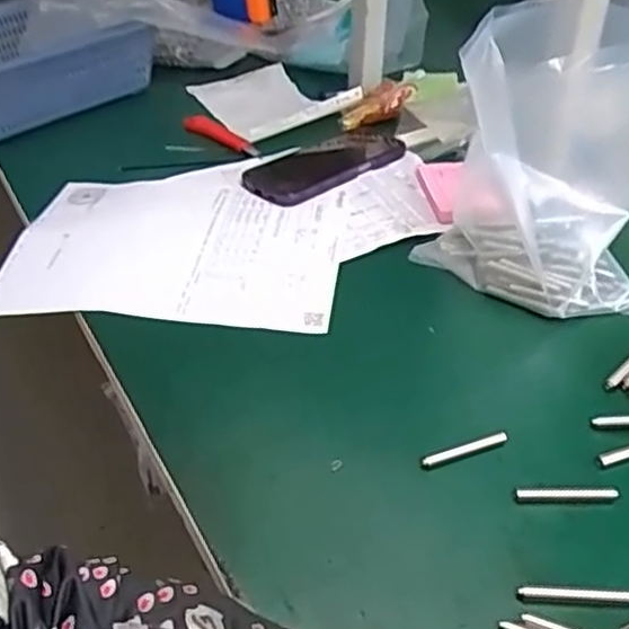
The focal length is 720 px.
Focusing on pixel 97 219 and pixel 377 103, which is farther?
pixel 377 103

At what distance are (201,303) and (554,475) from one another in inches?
11.63

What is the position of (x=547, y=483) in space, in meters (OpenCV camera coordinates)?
(0.141, 0.103, 0.446)

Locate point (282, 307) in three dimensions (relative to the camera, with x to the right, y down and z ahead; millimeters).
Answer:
(-26, -6, 581)

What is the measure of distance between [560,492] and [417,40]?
0.716 meters

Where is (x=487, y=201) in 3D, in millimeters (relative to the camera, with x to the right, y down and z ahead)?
(155, -102, 671)

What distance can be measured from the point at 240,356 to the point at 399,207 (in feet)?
0.814

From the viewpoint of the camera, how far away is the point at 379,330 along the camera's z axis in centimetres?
55.9

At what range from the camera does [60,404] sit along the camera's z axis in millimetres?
2300

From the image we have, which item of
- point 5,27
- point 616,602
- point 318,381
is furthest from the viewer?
point 5,27

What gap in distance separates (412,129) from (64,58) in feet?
1.342

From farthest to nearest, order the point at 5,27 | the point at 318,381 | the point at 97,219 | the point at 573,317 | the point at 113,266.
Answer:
the point at 5,27
the point at 97,219
the point at 113,266
the point at 573,317
the point at 318,381

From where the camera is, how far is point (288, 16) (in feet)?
3.761

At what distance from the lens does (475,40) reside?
0.513m

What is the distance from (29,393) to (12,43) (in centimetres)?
155.7

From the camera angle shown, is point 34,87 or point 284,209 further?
point 34,87

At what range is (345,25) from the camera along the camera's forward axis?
36.52 inches

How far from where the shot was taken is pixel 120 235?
676mm

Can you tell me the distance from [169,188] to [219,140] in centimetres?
11.7

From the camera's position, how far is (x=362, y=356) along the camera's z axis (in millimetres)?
534

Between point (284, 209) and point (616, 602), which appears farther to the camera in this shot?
point (284, 209)

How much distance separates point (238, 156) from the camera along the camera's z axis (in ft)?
2.633

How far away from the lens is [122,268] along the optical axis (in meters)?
0.630
